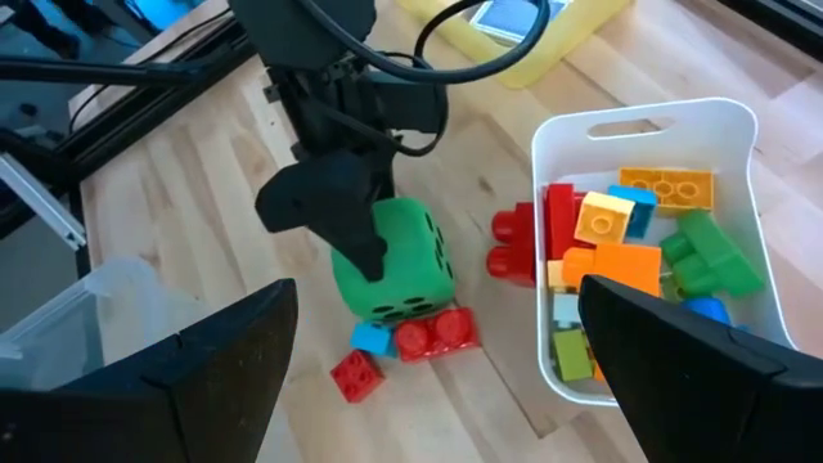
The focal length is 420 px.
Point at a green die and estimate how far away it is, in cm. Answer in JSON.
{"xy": [391, 273], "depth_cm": 30.7}
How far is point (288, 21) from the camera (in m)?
0.19
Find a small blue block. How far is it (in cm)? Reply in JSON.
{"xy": [370, 337], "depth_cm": 34.0}
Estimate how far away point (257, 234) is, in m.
0.46
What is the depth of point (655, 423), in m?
0.08
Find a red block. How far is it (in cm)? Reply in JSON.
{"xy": [435, 336], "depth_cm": 32.8}
